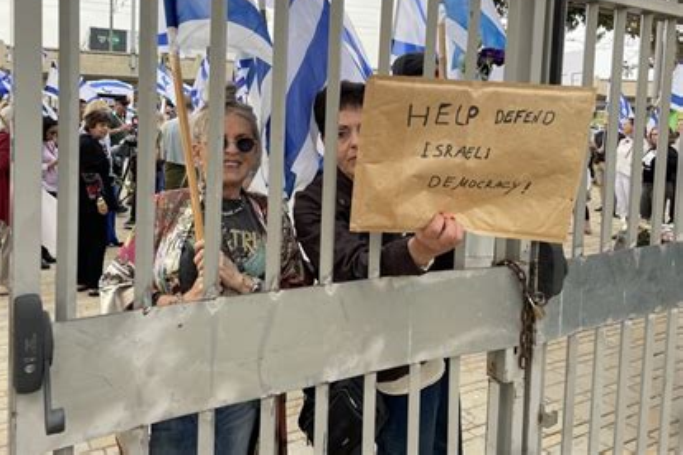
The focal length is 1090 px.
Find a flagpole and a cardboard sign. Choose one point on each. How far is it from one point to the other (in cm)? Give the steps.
Flagpole: pixel (185, 139), depth ≈ 214.1 cm
Cardboard sign: pixel (471, 155), depth ≈ 213.0 cm
Difference in the image plane ≈ 55.7 cm
Depth difference = 214.1 - 213.0 = 1.1 cm
Straight-line distance = √(difference in the image plane² + depth difference²) = √(55.7² + 1.1²) = 55.7 cm
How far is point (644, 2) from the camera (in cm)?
252.1
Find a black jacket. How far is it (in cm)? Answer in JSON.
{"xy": [353, 243], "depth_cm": 223.4}
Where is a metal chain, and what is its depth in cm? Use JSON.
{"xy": [527, 312], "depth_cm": 236.8}
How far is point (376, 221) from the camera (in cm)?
209.5
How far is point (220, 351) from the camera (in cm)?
196.7
